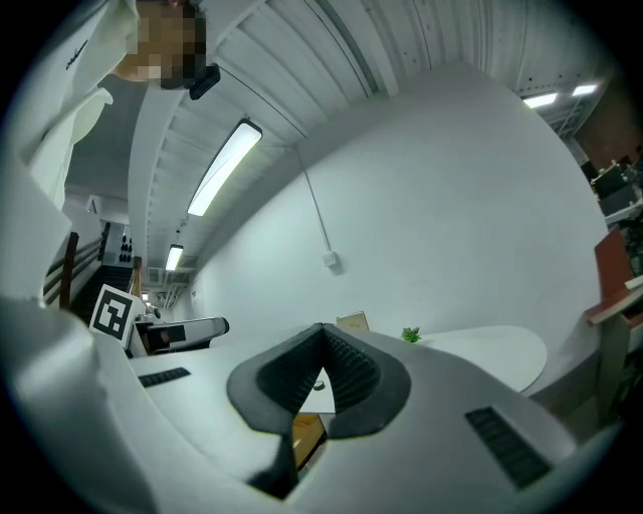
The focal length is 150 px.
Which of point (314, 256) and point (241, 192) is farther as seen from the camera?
point (241, 192)

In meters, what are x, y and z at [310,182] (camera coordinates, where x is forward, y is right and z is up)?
(1.233, -0.115, 0.594)

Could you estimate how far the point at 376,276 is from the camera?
2.873ft

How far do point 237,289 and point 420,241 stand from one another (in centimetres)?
196.1

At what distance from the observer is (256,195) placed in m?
1.69

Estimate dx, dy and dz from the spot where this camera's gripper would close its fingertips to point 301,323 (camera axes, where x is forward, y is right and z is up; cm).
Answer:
(102.2, -17.1, -52.2)

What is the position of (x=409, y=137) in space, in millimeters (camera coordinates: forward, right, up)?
(816, 585, 787)

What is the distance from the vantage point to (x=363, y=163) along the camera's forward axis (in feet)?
3.25

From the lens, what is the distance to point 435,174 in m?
0.73

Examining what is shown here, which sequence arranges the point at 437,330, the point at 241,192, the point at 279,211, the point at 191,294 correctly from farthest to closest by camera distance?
the point at 191,294 > the point at 241,192 > the point at 279,211 > the point at 437,330

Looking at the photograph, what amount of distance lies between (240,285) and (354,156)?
1.81 metres

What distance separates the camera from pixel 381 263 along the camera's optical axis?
2.849 ft

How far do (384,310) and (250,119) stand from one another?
1.83 m

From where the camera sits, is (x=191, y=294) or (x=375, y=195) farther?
(x=191, y=294)

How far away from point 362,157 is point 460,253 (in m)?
0.91

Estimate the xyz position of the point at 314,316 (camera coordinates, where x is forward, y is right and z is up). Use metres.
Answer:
(1.073, -0.069, -0.487)

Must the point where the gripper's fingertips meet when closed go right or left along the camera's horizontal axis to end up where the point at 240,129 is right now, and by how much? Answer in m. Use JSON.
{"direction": "left", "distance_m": 0.561}

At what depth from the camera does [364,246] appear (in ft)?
3.07

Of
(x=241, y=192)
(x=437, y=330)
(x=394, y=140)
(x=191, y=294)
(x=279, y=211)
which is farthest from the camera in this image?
(x=191, y=294)

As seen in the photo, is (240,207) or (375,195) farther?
(240,207)

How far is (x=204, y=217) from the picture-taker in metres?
1.97

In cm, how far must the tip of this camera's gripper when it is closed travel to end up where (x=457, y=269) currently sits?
88.4

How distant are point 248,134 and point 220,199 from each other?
1291mm

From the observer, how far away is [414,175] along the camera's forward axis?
79.6 cm

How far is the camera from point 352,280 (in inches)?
37.60

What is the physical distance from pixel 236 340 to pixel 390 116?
2.91m

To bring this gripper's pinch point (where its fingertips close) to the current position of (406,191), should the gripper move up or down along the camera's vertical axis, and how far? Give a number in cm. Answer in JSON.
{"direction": "up", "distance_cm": 41.7}
